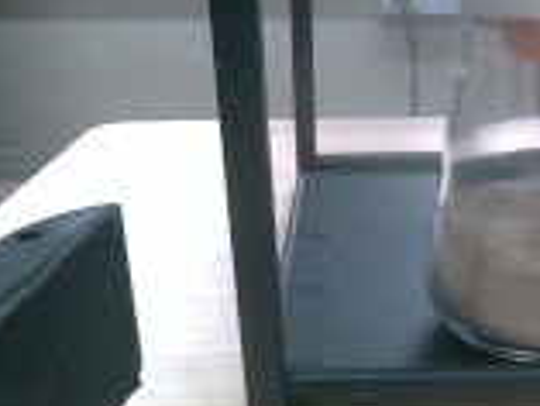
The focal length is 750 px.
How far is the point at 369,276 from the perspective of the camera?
0.305m

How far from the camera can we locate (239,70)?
193mm

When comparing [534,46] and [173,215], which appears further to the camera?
[173,215]

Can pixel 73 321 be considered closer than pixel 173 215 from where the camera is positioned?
Yes

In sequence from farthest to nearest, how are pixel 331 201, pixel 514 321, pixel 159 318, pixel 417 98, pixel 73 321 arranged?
pixel 417 98 > pixel 331 201 > pixel 159 318 > pixel 514 321 > pixel 73 321

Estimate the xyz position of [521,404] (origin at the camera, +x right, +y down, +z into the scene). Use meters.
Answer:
(0.083, 0.067, 0.238)

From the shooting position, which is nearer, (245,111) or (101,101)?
(245,111)

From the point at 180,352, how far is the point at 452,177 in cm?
12.5

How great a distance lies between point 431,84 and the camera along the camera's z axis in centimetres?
168.6

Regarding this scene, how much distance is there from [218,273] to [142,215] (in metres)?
0.097

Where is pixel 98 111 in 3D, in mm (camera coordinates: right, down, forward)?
(-365, -202, 1746)

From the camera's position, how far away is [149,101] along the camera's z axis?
5.684ft

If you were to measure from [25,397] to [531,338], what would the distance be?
18.9 cm

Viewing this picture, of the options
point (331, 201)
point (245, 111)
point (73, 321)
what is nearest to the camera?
point (73, 321)

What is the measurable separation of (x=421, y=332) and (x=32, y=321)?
20.3 centimetres

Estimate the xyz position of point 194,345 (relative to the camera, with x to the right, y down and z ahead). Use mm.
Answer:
(-27, 55, 302)

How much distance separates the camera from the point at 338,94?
67.16 inches

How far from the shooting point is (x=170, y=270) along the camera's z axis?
0.371 metres

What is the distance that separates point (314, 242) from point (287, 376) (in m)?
0.109

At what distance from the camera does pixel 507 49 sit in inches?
8.43

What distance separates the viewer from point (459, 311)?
245mm

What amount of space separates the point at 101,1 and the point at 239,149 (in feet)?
5.132

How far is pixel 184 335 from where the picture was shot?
1.017ft
